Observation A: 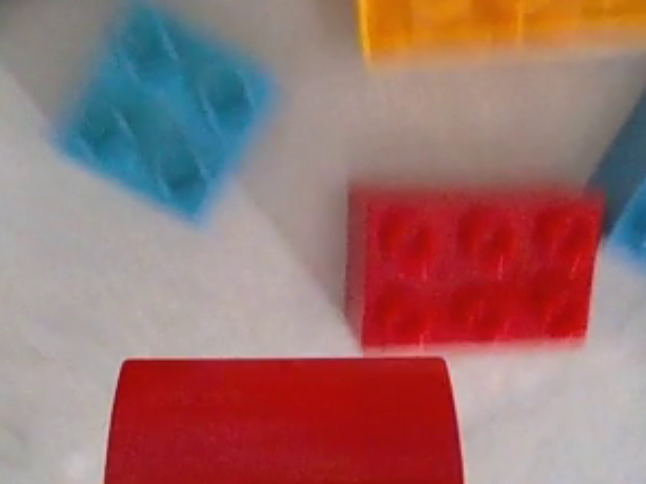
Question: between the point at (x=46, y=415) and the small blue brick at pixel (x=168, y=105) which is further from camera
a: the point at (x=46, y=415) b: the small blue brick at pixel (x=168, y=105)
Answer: a

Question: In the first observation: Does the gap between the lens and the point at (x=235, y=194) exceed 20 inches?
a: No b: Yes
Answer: a

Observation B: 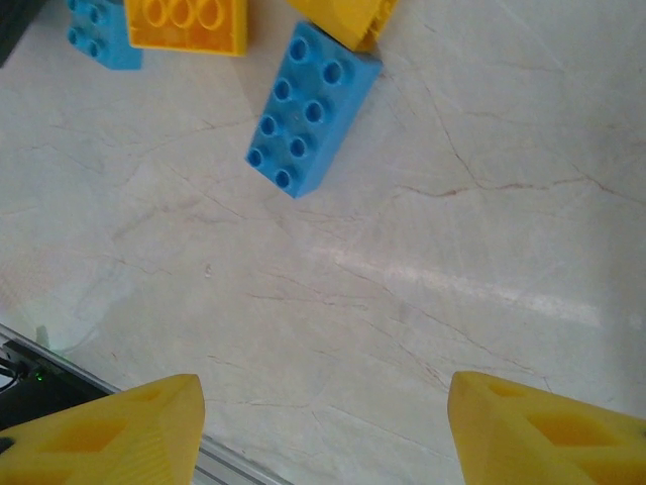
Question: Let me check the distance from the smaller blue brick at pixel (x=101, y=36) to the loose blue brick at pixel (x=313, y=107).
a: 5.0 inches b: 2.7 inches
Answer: a

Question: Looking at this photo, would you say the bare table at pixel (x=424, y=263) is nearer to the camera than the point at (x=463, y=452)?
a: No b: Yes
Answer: a

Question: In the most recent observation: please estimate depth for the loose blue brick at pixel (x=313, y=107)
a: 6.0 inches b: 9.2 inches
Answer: a

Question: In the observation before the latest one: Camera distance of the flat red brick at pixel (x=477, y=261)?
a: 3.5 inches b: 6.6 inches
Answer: b

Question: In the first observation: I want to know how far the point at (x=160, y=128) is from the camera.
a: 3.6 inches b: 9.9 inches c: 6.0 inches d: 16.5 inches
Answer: c

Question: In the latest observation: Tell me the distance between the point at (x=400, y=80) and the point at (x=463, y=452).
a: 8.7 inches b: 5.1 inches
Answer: b

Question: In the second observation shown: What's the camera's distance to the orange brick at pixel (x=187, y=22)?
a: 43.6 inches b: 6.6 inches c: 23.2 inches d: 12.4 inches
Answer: b

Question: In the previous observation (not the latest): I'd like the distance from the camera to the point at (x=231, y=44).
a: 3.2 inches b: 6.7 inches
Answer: b

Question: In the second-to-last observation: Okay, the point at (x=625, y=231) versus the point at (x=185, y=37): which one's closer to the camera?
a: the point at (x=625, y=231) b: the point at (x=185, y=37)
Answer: b

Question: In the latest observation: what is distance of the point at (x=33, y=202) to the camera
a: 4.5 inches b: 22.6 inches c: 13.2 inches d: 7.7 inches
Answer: c

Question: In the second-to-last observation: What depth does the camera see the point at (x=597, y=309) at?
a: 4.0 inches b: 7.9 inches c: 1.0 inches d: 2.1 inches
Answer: b

